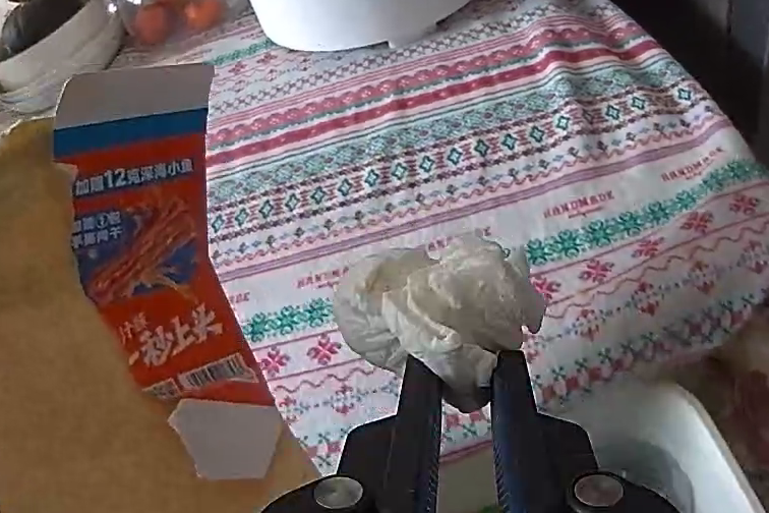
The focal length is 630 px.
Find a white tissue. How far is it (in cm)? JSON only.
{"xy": [465, 305], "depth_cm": 12.9}
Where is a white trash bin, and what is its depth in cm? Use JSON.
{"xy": [652, 435], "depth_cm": 33.2}
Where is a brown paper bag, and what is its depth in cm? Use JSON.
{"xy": [81, 462], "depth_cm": 16.9}
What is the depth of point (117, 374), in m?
0.186
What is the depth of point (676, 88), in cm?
40.0
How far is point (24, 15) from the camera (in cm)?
51.7
